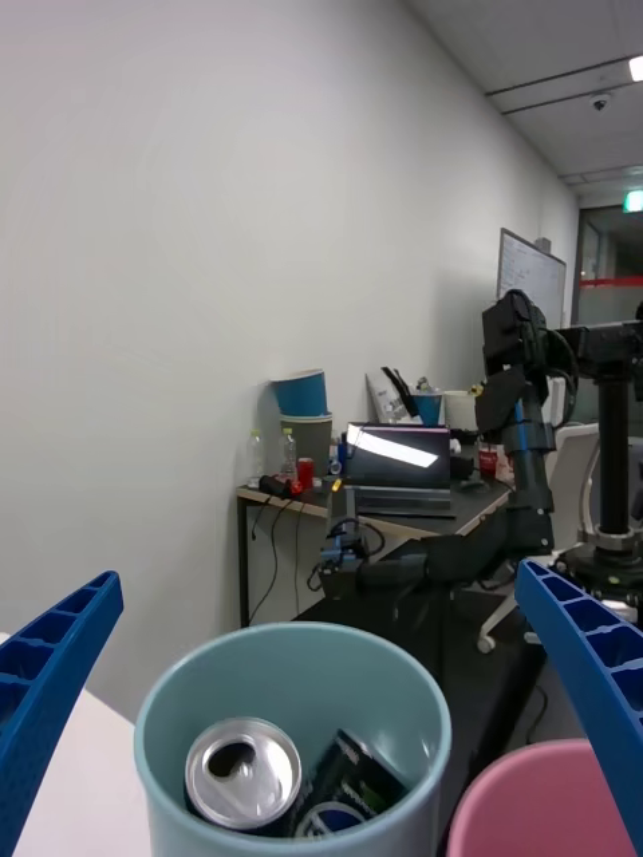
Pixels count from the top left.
Give me the width of the can at pixel <244, 774>, please.

roughly 5.4 centimeters

Which is nearest the camera out of the light blue bin at pixel <311, 683> and the pink bin at pixel <552, 798>?

the pink bin

Measure the straight-line distance from the pink bin at pixel <552, 798> to the can at pixel <244, 774>.

roughly 14.6 centimeters

